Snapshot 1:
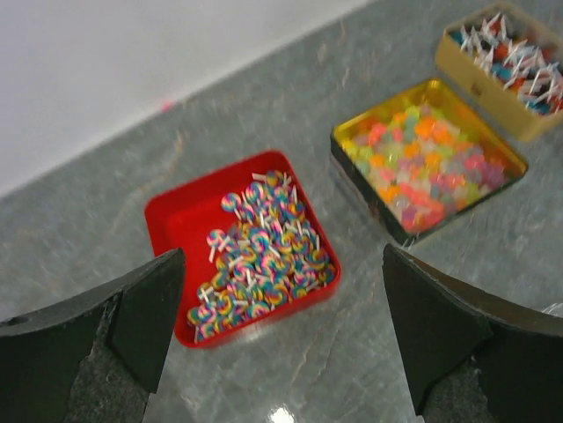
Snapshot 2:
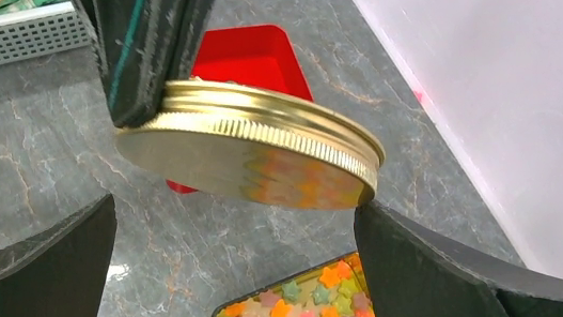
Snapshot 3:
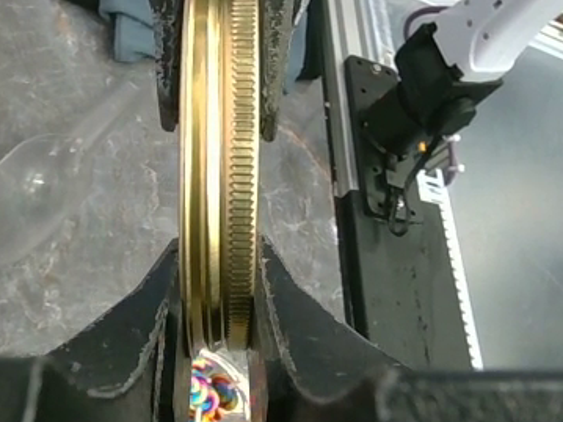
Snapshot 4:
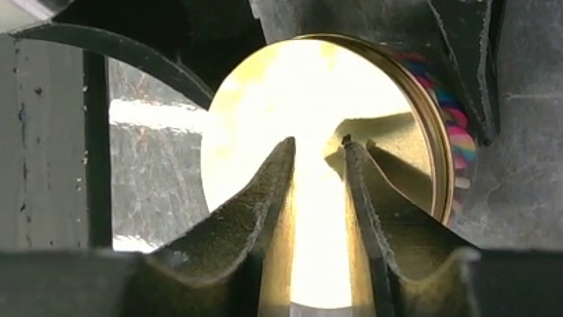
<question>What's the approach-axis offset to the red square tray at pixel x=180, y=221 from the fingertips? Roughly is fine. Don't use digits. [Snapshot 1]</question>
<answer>Twenty centimetres.</answer>
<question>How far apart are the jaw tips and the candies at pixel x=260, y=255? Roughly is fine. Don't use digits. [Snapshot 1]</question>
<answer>Twenty-six centimetres.</answer>
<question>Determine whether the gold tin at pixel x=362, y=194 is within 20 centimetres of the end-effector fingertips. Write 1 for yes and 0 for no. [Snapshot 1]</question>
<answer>0</answer>
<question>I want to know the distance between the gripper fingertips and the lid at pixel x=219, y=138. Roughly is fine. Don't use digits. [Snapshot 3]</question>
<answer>Five centimetres.</answer>
